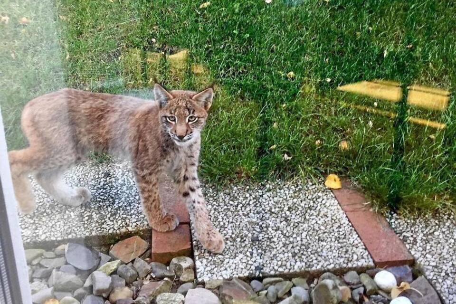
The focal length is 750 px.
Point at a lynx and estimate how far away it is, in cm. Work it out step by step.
Pixel: (118, 137)
Edges: (25, 135), (196, 161)
Size in the image = sqrt((196 - 25)**2 + (161 - 135)**2) = 173 px
True size ~ 52.3 cm
Depth = focal length * true size / size in the image = 750 * 52.3 / 173 = 226.7 cm
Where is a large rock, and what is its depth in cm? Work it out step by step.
Pixel: (129, 249)
Edges: (110, 255), (147, 243)
Size in the image = sqrt((147 - 110)**2 + (255 - 243)**2) = 39 px
True size ~ 12.4 cm
Depth = focal length * true size / size in the image = 750 * 12.4 / 39 = 238.5 cm
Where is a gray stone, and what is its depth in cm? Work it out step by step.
Pixel: (81, 256)
Edges: (65, 249), (97, 264)
Size in the image = sqrt((97 - 65)**2 + (264 - 249)**2) = 35 px
True size ~ 11.2 cm
Depth = focal length * true size / size in the image = 750 * 11.2 / 35 = 240.0 cm
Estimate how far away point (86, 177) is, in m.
2.292
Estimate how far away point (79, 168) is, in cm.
228.8
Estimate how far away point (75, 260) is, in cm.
235.3
